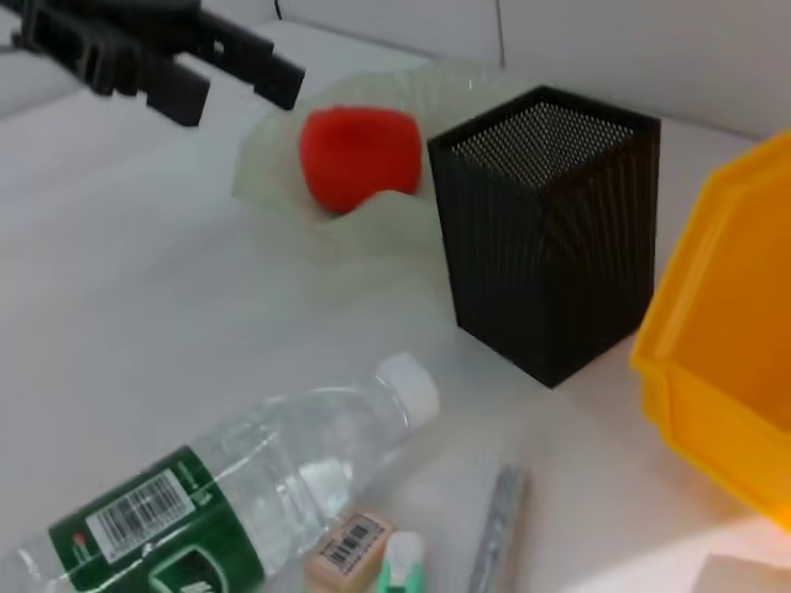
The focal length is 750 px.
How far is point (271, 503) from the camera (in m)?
0.27
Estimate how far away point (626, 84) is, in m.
0.57
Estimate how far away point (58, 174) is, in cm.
65.7
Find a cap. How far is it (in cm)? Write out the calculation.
Position in the image: (399, 371)
Edge pixels: (391, 357), (432, 418)
Span in pixels = √((432 - 391)² + (418 - 357)²) = 73 px
Physical span ≈ 3.0 cm
Depth = focal length × physical span / span in pixels = 750 × 3.0 / 73 = 30.8 cm
